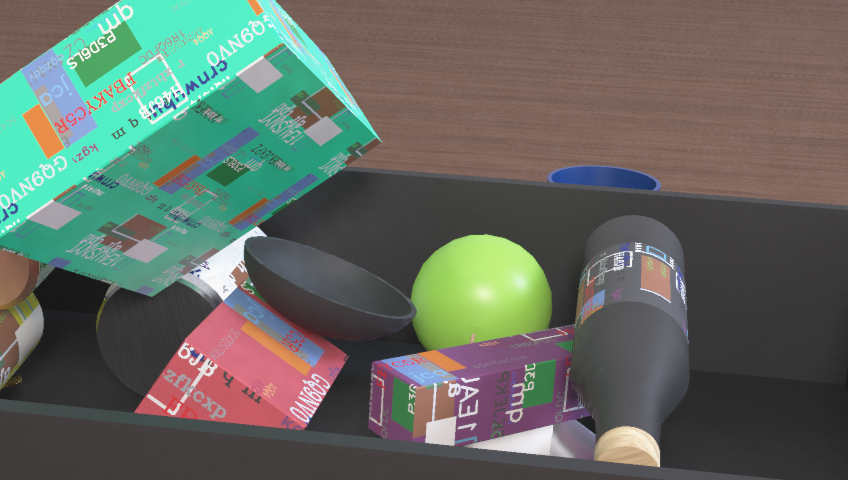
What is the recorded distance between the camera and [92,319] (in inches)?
39.77

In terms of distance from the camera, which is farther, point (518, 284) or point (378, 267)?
point (378, 267)

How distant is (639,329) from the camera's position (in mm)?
729

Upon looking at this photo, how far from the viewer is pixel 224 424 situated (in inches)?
23.52

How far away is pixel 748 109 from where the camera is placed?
5.588 ft

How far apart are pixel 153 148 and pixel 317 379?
15.7 cm

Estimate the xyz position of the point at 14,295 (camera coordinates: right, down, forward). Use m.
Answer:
(-0.228, 0.031, 0.819)

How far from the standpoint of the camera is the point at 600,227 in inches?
33.90

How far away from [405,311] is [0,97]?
25.3 cm

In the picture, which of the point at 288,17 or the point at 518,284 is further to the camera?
the point at 518,284

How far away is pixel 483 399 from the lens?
2.567 ft

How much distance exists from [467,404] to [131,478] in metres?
0.23

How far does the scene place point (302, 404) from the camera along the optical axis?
2.348ft

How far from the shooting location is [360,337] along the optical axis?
773mm

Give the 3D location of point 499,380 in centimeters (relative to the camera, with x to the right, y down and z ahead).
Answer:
(4.0, 7.5, 78.5)

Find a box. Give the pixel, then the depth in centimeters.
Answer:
(476,390), 77.8 centimeters

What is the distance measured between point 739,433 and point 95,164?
0.43 m

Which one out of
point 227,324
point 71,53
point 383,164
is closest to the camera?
point 71,53
